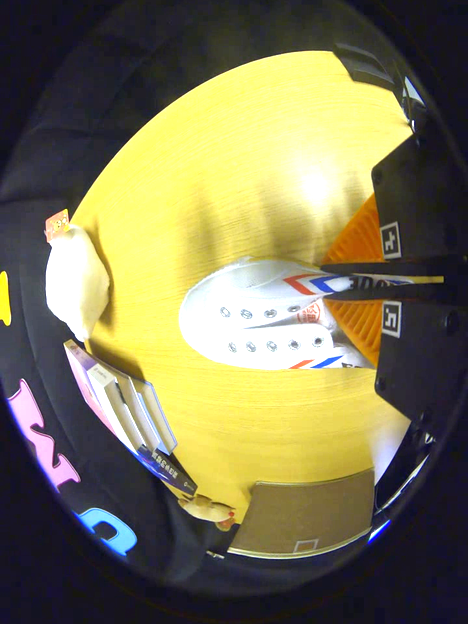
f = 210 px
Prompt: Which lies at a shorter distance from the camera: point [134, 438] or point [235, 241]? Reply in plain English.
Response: Between point [134, 438] and point [235, 241], the one closer to the camera is point [235, 241].

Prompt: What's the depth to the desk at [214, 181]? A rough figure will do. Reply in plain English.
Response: The distance between the lens and the desk at [214, 181] is 0.18 meters.

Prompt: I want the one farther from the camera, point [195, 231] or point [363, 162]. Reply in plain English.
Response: Given point [195, 231] and point [363, 162], the farther one from the lens is point [195, 231].

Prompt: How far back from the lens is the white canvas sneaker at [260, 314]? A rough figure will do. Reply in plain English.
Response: The white canvas sneaker at [260, 314] has a depth from the camera of 0.14 meters.

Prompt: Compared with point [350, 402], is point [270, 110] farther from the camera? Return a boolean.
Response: false

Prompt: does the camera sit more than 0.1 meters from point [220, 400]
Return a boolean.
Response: true

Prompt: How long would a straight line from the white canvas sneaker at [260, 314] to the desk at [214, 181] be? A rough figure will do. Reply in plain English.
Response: Straight-line distance, the white canvas sneaker at [260, 314] to the desk at [214, 181]: 0.14 meters.

